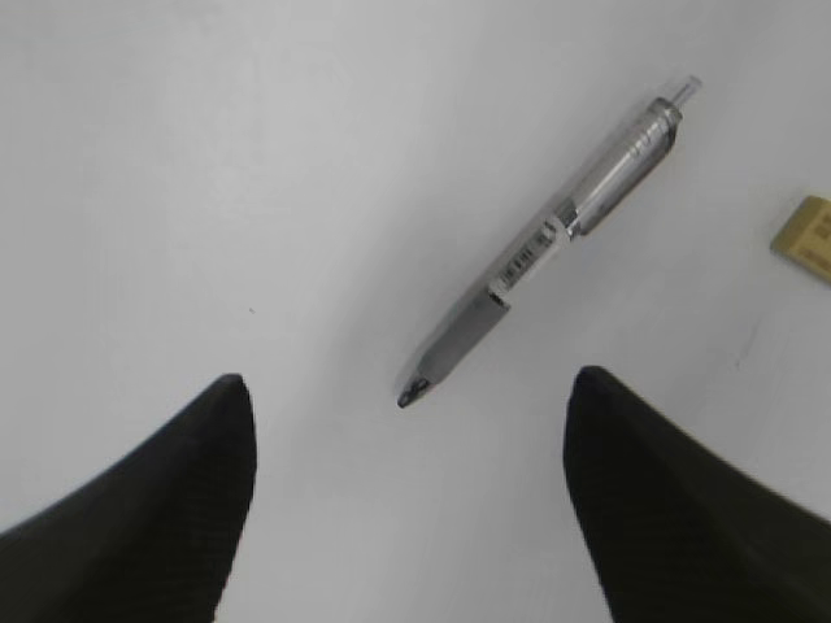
Question: You're looking through the wrist camera. How would you move to aim straight at the eraser, in millimeters? A rough figure will do.
Answer: 129 right and 1 up

Question: You're looking through the wrist camera. How would you move to aim straight at the grey pen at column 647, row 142, in millimeters? A rough figure will do.
Answer: 75 right and 32 up

Question: After going 70 millimeters forward, am I still short of the grey pen? Yes or no?
Answer: yes

Question: How far must the end effector move forward until its tips are level with the eraser, in millimeters? A rough figure will do. Number only.
Answer: 93

